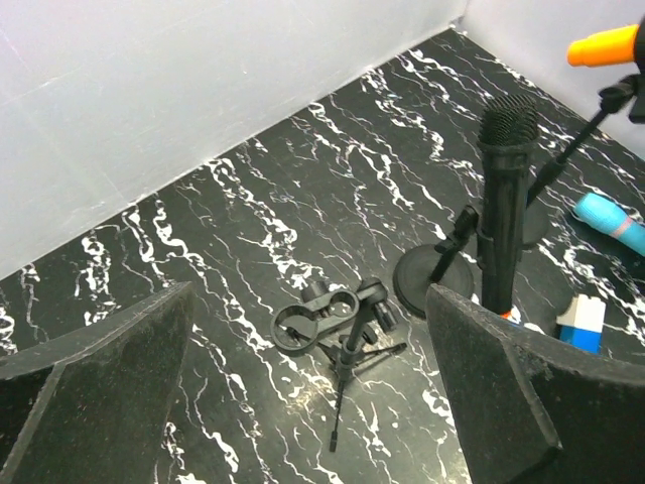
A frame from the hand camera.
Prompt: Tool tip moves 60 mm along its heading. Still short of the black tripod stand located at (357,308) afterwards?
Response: nope

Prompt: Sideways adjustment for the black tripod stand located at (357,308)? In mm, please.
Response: right by 27

